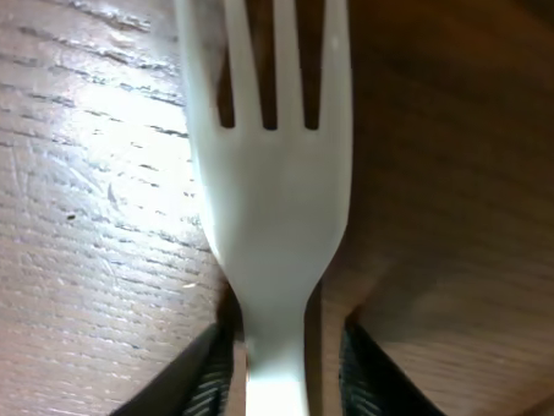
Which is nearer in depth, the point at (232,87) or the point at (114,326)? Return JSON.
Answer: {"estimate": "point at (232,87)"}
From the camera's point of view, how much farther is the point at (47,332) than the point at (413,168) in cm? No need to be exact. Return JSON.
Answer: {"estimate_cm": 3}
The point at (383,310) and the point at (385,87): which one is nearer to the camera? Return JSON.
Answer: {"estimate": "point at (385,87)"}
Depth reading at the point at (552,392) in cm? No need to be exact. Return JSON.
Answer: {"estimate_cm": 11}
